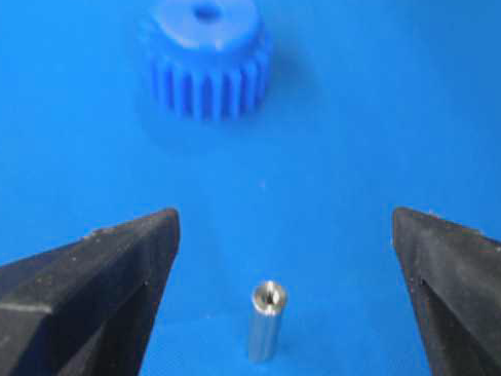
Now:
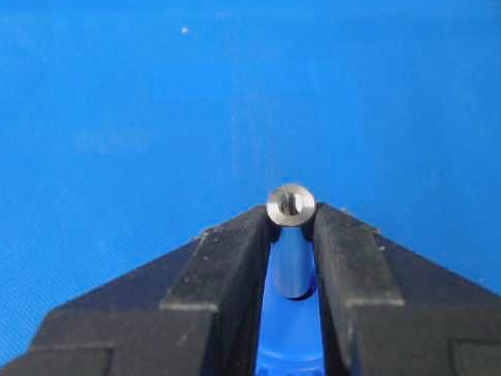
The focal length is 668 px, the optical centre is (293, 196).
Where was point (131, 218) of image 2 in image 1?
[104, 36]
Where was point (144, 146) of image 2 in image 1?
[111, 1]
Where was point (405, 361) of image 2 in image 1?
on the gripper
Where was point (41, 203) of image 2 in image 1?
[43, 30]
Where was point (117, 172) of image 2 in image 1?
[94, 13]
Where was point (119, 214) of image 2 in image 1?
[95, 34]
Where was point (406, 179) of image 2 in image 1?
[287, 17]
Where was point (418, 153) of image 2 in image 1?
[296, 4]
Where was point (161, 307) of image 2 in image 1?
on the gripper
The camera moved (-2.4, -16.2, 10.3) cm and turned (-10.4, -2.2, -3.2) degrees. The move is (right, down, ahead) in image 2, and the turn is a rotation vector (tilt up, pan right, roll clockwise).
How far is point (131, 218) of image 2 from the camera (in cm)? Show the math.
Same point in image 1: (104, 36)
Lens distortion: small
With the camera's turn undone = (104, 36) rotated by (10.4, 2.2, 3.2) degrees = (133, -108)
Shift in y = -108 - 218 = -326 px
Pixels from centre = -108 - 196 = -304 px
Depth = (focal length * move down - pixels from centre * move ahead) / shift = (668 * (-16.2) - (-304) * 10.3) / (-326) = (-10821.6 - (-3131.2)) / (-326) = -7690.4 / (-326) = 23.6 cm
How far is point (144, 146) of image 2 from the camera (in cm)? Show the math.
Same point in image 1: (111, 1)
Lens distortion: small
With the camera's turn undone = (111, 1) rotated by (10.4, 2.2, 3.2) degrees = (141, -147)
Shift in y = -147 - 146 = -293 px
Pixels from centre = -147 - 196 = -343 px
Depth = (focal length * move down - pixels from centre * move ahead) / shift = (668 * (-16.2) - (-343) * 10.3) / (-293) = (-10821.6 - (-3532.9)) / (-293) = -7288.7 / (-293) = 24.9 cm
